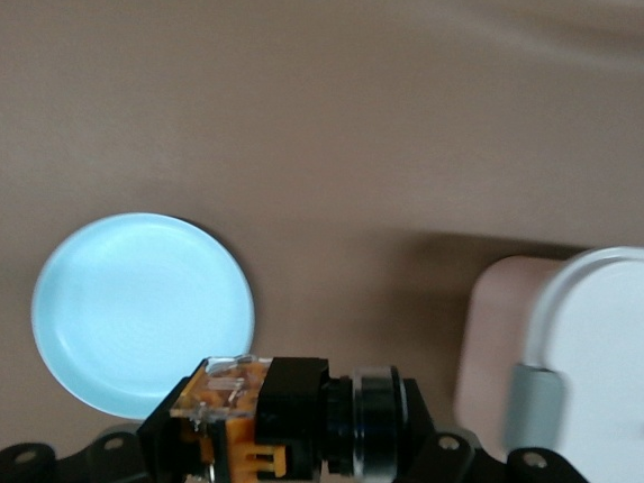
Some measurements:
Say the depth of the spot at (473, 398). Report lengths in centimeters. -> Roughly 39.4 cm.
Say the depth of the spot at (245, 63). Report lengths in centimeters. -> Roughly 39.1 cm.
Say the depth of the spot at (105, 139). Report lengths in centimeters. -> Roughly 38.2 cm.
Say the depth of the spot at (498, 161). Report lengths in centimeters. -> Roughly 43.4 cm.
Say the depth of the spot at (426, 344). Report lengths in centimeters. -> Roughly 44.3 cm.
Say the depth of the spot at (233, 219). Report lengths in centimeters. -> Roughly 40.4 cm.
